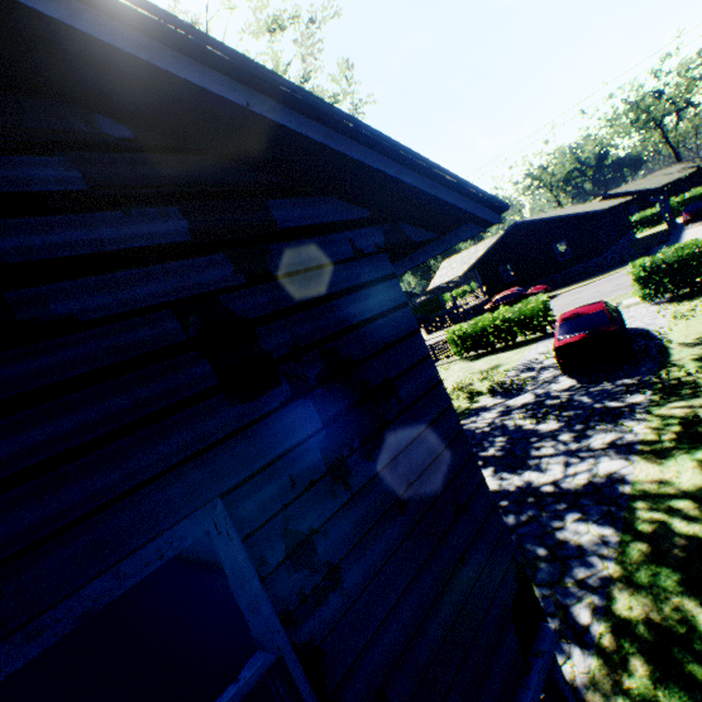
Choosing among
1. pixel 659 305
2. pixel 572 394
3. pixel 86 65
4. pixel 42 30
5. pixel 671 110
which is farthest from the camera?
pixel 671 110

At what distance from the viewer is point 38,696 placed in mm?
5929

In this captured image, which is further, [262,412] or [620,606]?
[620,606]

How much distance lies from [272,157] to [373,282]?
112 cm

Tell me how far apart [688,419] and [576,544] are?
12.4 ft

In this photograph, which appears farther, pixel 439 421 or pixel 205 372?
pixel 439 421

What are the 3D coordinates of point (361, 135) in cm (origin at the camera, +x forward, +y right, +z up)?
(248, 6, 132)

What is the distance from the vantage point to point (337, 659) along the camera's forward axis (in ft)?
6.84

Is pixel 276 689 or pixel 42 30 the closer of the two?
pixel 42 30

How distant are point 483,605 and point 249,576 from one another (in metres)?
2.01

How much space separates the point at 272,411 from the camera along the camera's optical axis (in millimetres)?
2218

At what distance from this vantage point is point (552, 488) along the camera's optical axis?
7137mm

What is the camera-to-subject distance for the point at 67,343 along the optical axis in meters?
1.66

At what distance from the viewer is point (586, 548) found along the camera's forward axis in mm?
5492

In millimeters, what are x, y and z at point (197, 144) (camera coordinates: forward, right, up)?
(2313, -874, 1175)

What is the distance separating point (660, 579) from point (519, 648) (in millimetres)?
2647

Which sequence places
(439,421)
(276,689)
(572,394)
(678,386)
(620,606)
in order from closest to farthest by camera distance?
(439,421) < (276,689) < (620,606) < (678,386) < (572,394)

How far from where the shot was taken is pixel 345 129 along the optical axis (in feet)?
7.90

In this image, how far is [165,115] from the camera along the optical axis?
2081 millimetres

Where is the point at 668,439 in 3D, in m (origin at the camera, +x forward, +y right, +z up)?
(7.07, 5.55, -1.55)

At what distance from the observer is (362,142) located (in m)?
2.54

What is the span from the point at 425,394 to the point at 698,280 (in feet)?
59.1

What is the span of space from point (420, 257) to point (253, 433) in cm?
292
